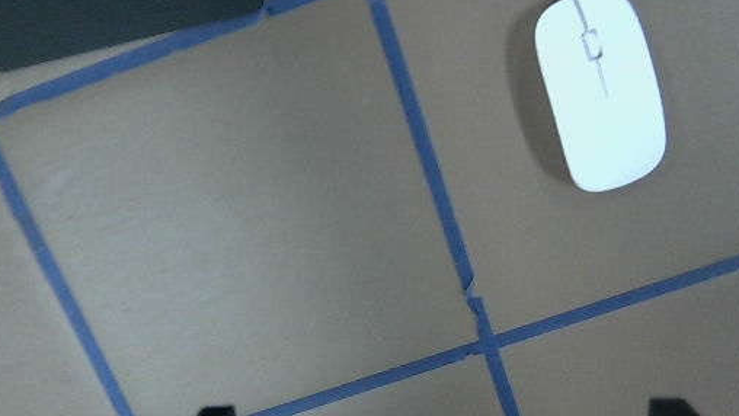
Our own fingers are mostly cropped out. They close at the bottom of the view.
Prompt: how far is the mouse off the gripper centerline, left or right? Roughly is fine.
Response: 98 millimeters to the right

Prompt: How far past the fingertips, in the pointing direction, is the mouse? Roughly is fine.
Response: 216 millimeters

